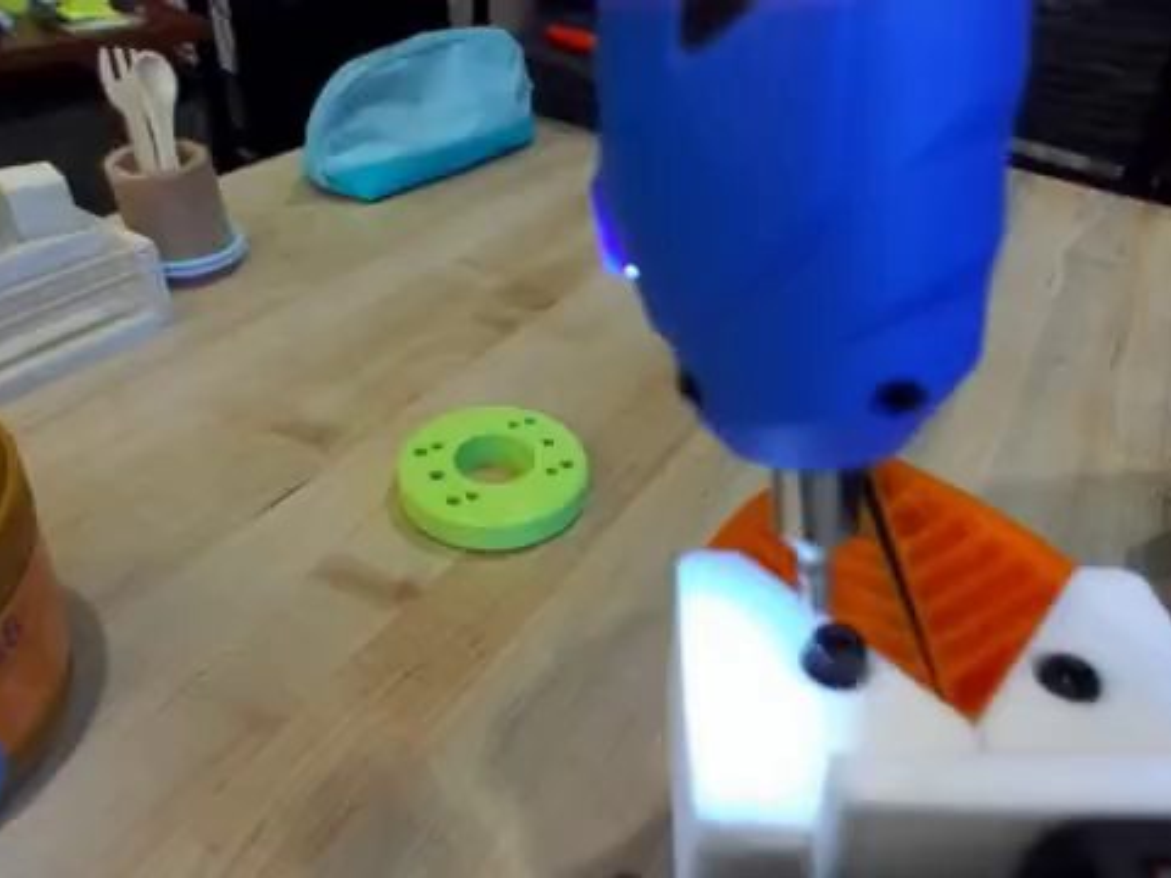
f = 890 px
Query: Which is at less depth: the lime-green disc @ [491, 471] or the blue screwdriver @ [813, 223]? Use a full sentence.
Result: Comparing the lime-green disc @ [491, 471] and the blue screwdriver @ [813, 223], the smaller distance from the camera belongs to the blue screwdriver.
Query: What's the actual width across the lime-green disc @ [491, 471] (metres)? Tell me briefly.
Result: The width of the lime-green disc @ [491, 471] is 0.08 m.
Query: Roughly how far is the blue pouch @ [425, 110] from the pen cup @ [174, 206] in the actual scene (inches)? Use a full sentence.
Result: The straight-line distance between the blue pouch @ [425, 110] and the pen cup @ [174, 206] is 9 in.
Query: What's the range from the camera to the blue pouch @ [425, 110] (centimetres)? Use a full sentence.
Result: From the lens, the blue pouch @ [425, 110] is about 69 cm away.
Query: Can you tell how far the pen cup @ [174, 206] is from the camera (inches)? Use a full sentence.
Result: The pen cup @ [174, 206] lies at roughly 21 in from the camera.
